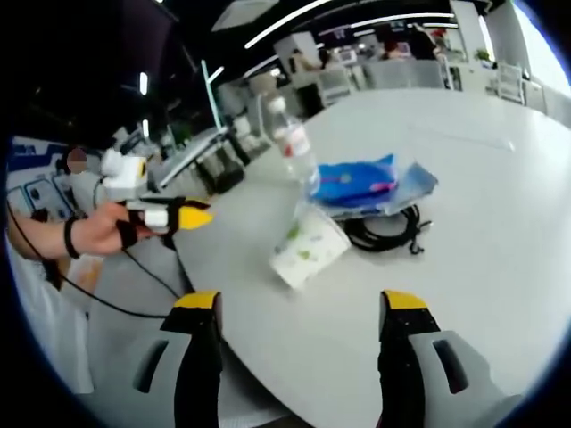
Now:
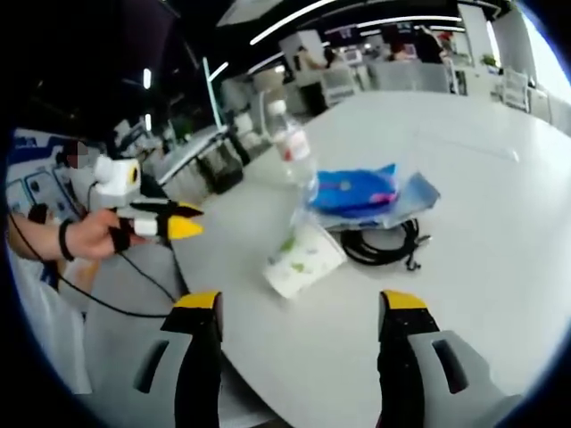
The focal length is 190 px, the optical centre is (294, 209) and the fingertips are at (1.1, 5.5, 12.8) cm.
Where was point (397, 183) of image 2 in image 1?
[396, 173]
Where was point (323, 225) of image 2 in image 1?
[327, 214]
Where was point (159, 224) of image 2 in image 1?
[169, 214]
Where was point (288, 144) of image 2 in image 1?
[289, 141]
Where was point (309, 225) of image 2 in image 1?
[313, 214]
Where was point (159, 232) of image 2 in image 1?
[169, 223]
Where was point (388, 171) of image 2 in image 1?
[387, 161]
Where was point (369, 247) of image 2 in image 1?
[372, 234]
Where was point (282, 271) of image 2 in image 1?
[288, 259]
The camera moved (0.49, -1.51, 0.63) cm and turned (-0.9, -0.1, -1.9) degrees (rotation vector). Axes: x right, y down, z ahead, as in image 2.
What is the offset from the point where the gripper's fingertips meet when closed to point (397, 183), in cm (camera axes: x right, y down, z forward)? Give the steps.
Match in image 1: (396, 173)
Lens distortion: too large to triangulate
Depth by eye ~ 23.2 cm
Right of the camera ~ 14.1 cm
Down from the camera ~ -3.5 cm
Offset = (right, down, depth) - fingertips = (14.1, -3.5, 23.2) - (1.1, 5.5, 12.8) = (13.0, -9.0, 10.4) cm
Would closing now pinch that exact spot? no
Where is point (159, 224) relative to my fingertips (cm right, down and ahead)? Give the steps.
Match in image 1: (169, 214)
Lens distortion: too large to triangulate
Depth by eye ~ 19.8 cm
Right of the camera ~ -17.4 cm
Down from the camera ~ 2.0 cm
Offset = (right, down, depth) - fingertips = (-17.4, 2.0, 19.8) - (1.1, 5.5, 12.8) = (-18.5, -3.5, 7.0) cm
Would closing now pinch that exact spot? no
